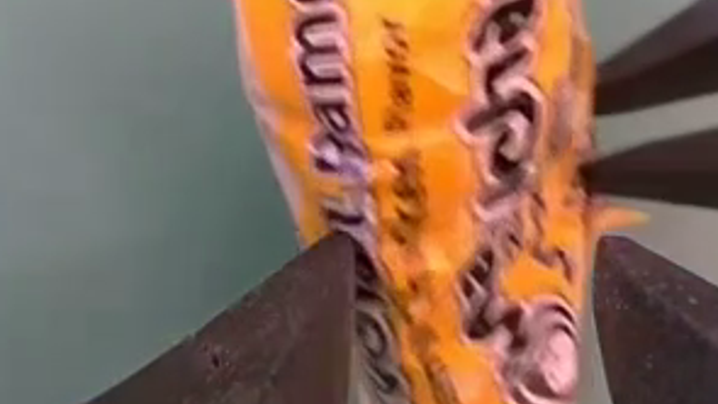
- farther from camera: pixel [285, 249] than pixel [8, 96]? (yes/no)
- Yes.
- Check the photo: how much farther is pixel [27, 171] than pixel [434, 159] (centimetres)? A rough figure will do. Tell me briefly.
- The depth of pixel [27, 171] exceeds that of pixel [434, 159] by 5 cm.
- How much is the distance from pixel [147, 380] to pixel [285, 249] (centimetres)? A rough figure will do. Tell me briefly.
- Between pixel [147, 380] and pixel [285, 249], the distance is 11 cm.
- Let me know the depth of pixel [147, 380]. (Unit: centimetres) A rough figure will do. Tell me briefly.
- Seen from the camera, pixel [147, 380] lies at a depth of 7 cm.
